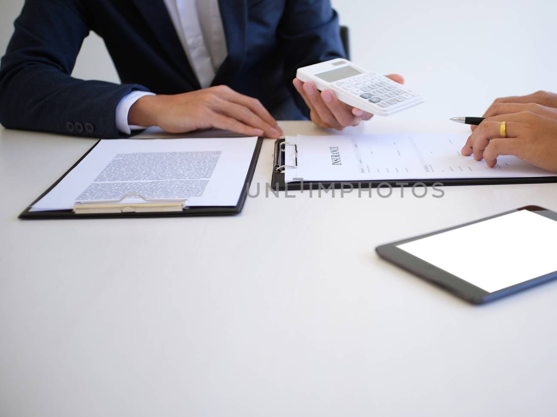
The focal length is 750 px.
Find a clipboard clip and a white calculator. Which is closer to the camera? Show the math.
Clipboard clip: pixel (129, 206), depth ≈ 71.7 cm
White calculator: pixel (359, 87), depth ≈ 89.7 cm
Compare the depths: 71.7 < 89.7
Answer: clipboard clip
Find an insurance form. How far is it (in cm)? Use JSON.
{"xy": [394, 159], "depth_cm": 84.0}
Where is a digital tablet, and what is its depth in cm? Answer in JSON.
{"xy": [506, 253], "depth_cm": 62.8}
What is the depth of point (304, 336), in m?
0.557
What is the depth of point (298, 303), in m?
0.590
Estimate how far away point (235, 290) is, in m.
0.604
